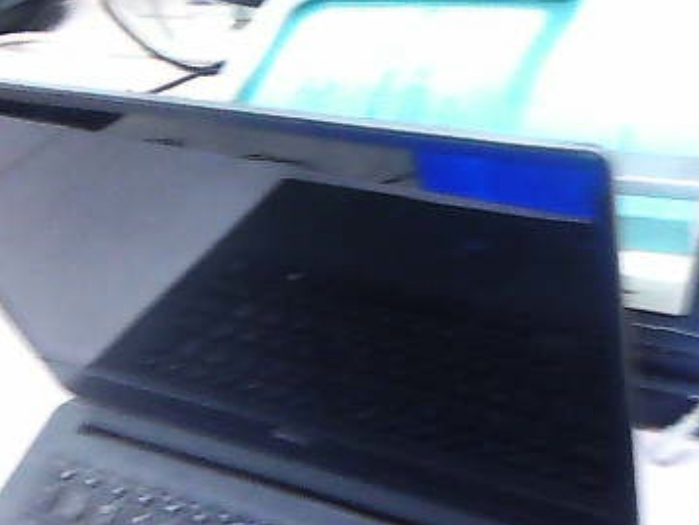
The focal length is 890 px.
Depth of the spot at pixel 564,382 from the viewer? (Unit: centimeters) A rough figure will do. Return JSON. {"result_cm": 28}
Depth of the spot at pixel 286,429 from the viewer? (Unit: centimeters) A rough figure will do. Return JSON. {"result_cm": 41}
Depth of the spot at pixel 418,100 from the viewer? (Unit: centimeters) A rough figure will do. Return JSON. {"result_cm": 45}
